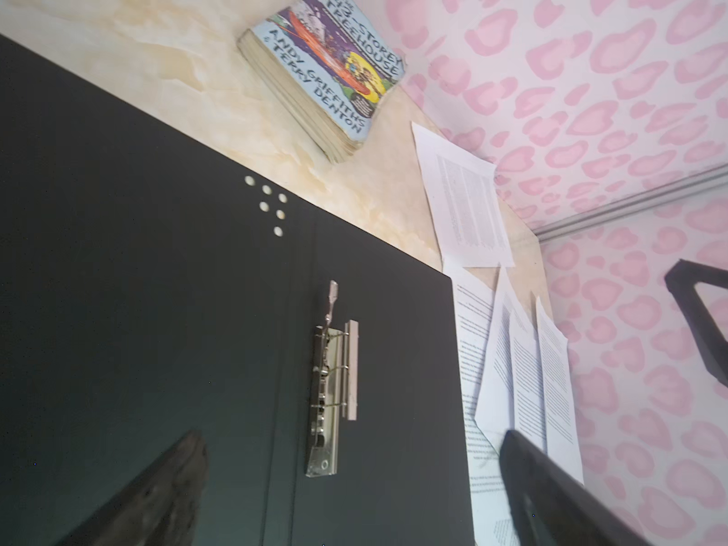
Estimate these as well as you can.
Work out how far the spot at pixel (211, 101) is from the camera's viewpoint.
9.0 inches from the camera.
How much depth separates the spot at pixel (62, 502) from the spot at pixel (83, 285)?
Close to 0.8 inches.
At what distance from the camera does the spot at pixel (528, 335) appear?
I'd estimate 23.6 inches.
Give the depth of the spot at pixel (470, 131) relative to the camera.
About 23.0 inches.
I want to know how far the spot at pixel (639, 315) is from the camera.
Its depth is about 27.1 inches.
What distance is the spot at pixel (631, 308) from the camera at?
Somewhere near 27.6 inches.
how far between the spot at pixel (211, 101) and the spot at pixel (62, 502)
Looks like 9.4 inches.
